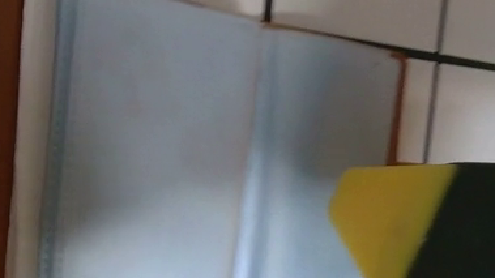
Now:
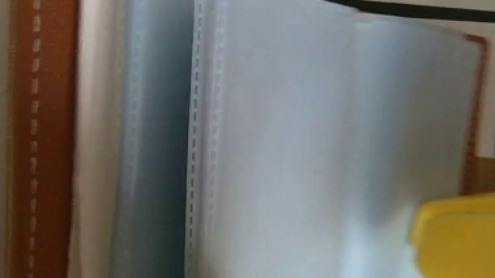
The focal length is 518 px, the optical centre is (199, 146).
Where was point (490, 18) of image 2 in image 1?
[419, 56]
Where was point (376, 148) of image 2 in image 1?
[313, 156]
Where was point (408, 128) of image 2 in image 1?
[342, 142]
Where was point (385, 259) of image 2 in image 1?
[318, 255]
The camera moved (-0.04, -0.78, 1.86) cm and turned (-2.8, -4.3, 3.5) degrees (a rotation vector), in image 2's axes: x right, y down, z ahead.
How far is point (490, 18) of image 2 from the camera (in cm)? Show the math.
Match in image 1: (419, 56)
Lens distortion: small
Corrected for the turn = (419, 56) rotated by (2.8, 4.3, -3.5) degrees = (462, 11)
Shift in x = 462 - 490 = -28 px
Pixels from centre = 462 - 199 = 263 px
Depth = (focal length × move right - pixels from centre × move ahead) / shift = (518 × (-0.04) - 263 × 1.86) / (-28) = (-20.72 - 489.18) / (-28) = -509.9 / (-28) = 18.2 cm
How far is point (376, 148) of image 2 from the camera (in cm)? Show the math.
Match in image 1: (313, 156)
Lens distortion: small
Corrected for the turn = (313, 156) rotated by (2.8, 4.3, -3.5) degrees = (354, 122)
Shift in y = 122 - 148 = -26 px
Pixels from centre = 122 - 146 = -24 px
Depth = (focal length × move down - pixels from centre × move ahead) / shift = (518 × (-0.78) - (-24) × 1.86) / (-26) = (-404.04 - (-44.64)) / (-26) = -359.4 / (-26) = 13.8 cm
